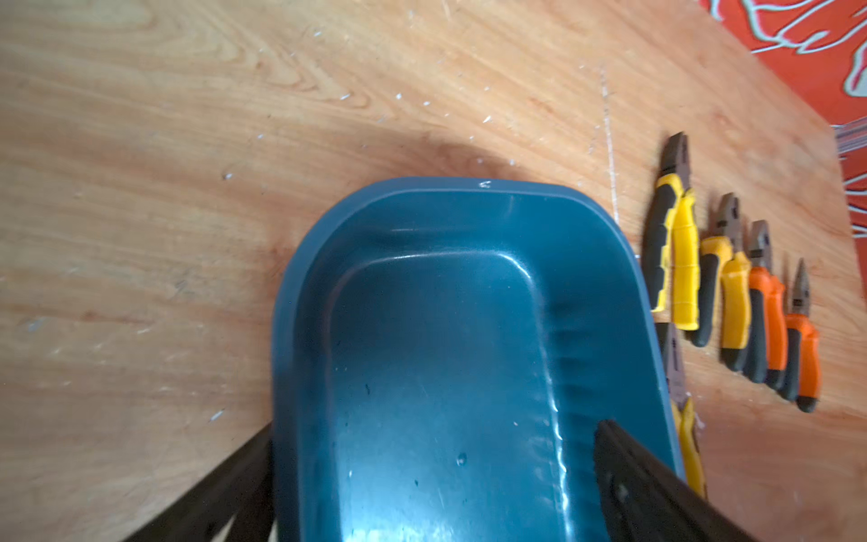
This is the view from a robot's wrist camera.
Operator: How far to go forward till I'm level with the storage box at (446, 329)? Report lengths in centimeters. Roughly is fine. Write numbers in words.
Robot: seven centimetres
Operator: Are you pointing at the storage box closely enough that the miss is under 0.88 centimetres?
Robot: no
